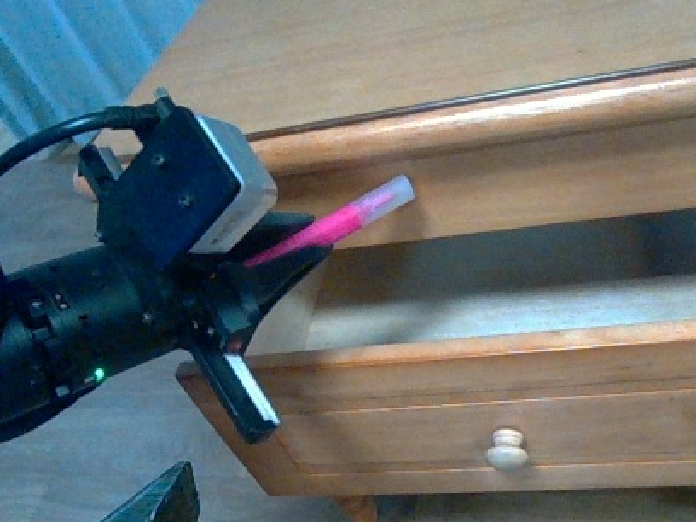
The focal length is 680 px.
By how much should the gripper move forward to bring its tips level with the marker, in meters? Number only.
0.236
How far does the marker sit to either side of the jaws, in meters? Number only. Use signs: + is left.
0.046
